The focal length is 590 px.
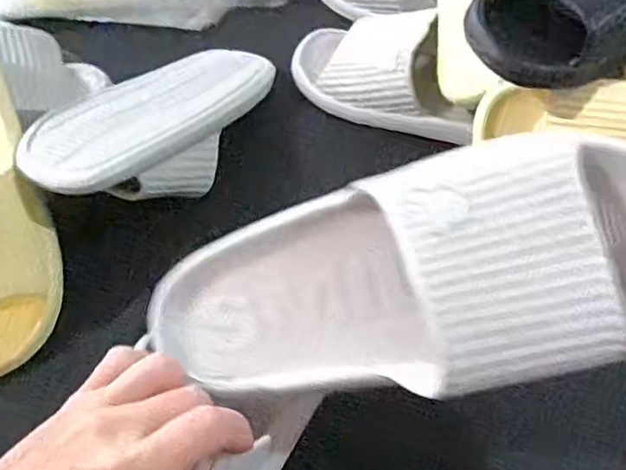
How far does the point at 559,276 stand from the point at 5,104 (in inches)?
16.94

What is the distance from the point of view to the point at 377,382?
0.279 metres

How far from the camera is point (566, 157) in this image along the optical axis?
0.256 metres

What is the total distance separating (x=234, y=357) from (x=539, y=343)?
0.155 meters

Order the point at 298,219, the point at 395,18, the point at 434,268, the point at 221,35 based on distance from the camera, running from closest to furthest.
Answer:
the point at 434,268 → the point at 298,219 → the point at 395,18 → the point at 221,35

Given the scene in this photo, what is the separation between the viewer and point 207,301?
0.312 meters

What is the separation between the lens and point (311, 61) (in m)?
0.618

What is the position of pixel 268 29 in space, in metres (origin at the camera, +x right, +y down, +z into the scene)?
(-0.050, -0.228, 0.717)

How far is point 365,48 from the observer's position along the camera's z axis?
0.576 meters

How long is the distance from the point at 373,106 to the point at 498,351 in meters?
0.371

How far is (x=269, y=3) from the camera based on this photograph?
722 mm

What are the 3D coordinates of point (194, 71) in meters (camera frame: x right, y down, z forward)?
(-0.110, -0.147, 0.577)

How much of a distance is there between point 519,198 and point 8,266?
13.79 inches

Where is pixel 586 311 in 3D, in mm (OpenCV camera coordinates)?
(108, 31, 231)

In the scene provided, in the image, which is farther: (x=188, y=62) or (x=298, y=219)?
(x=188, y=62)

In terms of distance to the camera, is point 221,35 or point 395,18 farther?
point 221,35

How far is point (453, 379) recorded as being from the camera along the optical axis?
0.230 meters

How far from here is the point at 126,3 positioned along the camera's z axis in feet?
2.277

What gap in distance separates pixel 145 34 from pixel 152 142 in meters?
0.272

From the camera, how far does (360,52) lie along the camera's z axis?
0.576 m

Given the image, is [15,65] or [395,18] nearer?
[15,65]

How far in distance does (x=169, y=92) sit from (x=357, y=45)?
7.07 inches

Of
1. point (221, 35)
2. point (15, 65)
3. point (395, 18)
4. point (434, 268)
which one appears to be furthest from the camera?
point (221, 35)
